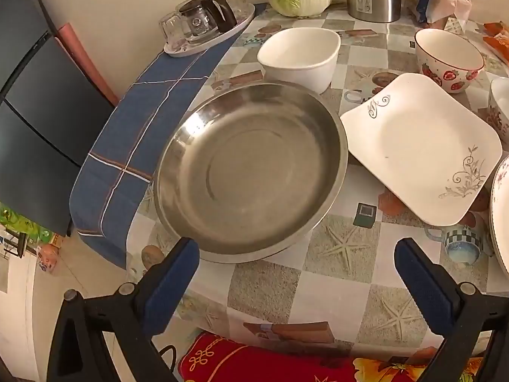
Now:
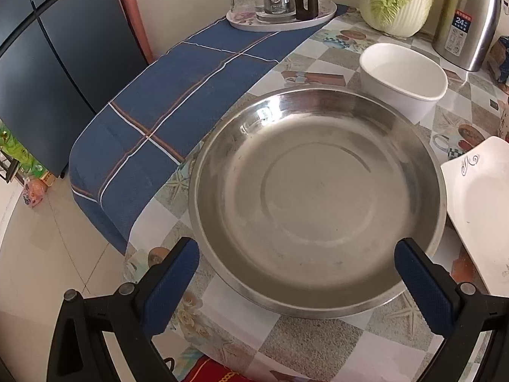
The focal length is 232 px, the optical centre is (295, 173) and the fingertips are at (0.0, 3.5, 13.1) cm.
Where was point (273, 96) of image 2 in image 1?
[200, 108]
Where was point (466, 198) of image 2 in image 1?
[382, 136]
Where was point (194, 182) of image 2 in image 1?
[157, 193]
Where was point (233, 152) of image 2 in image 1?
[179, 162]
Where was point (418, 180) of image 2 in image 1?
[324, 134]
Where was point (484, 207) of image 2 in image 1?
[403, 140]
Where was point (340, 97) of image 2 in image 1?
[251, 91]
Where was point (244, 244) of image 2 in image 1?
[202, 225]
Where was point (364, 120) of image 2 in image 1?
[275, 102]
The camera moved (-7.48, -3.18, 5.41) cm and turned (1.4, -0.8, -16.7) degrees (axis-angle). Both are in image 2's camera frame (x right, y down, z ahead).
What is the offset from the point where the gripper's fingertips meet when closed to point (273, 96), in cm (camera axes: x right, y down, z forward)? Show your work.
In image 1: (200, 108)
Lens distortion: too large to triangulate
Depth ≈ 25.2 cm
Right of the camera ≈ -2.5 cm
Down from the camera ≈ -8.6 cm
Offset = (right, down, depth) − fingertips = (-2.5, -8.6, 25.2) − (0.0, 3.5, 13.1) = (-2.5, -12.1, 12.1) cm
Between the fingers? no
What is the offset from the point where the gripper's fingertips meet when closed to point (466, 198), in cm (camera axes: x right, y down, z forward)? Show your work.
In image 1: (382, 136)
Lens distortion: too large to triangulate
Depth ≈ 20.2 cm
Right of the camera ≈ 18.8 cm
Down from the camera ≈ 2.8 cm
Offset = (right, down, depth) − fingertips = (18.8, 2.8, 20.2) − (0.0, 3.5, 13.1) = (18.8, -0.7, 7.1) cm
Between the fingers? no
